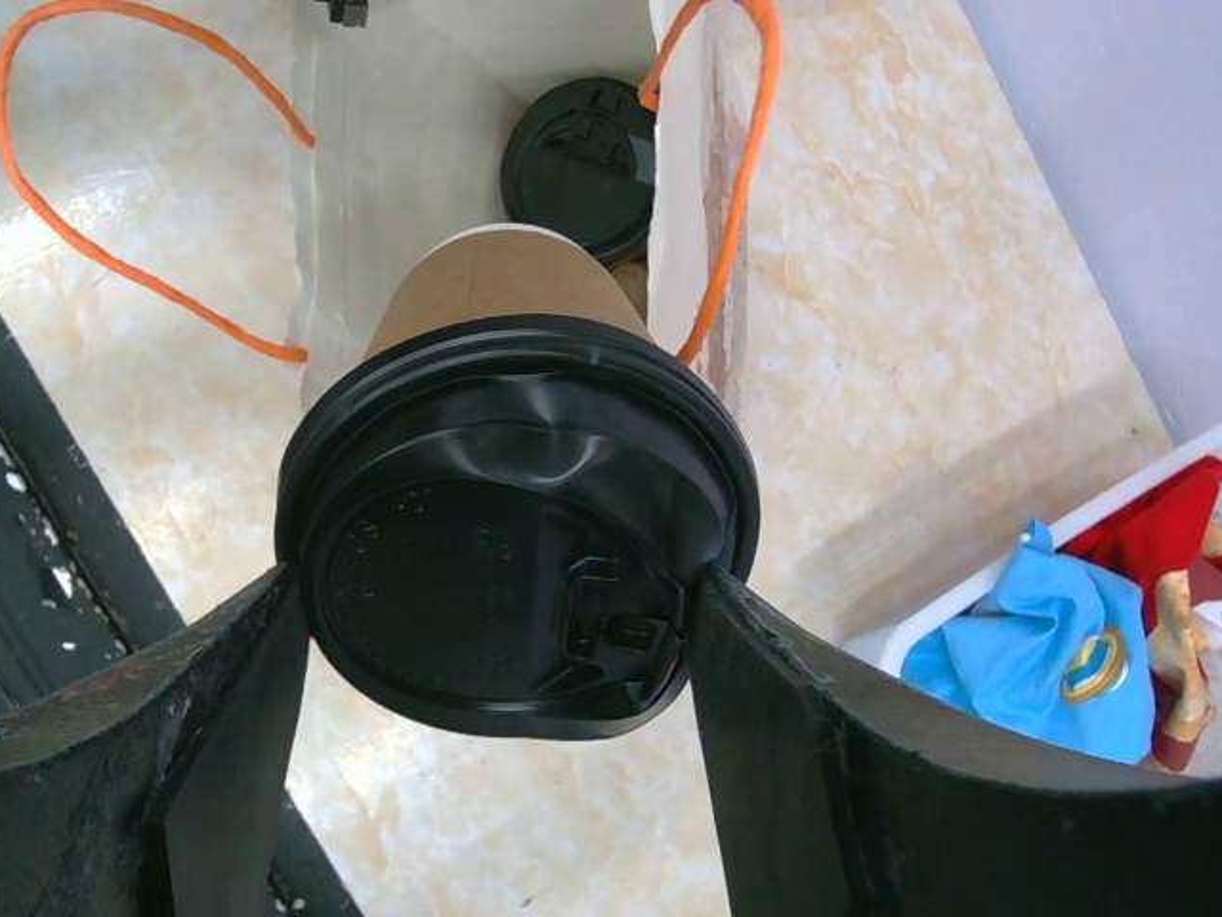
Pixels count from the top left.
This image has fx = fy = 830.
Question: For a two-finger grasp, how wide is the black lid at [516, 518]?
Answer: around 83 mm

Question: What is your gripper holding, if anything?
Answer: A brown paper cup by its black lid

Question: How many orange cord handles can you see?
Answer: Two

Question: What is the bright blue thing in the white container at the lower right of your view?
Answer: A piece of blue cloth

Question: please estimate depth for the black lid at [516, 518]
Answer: around 131 mm

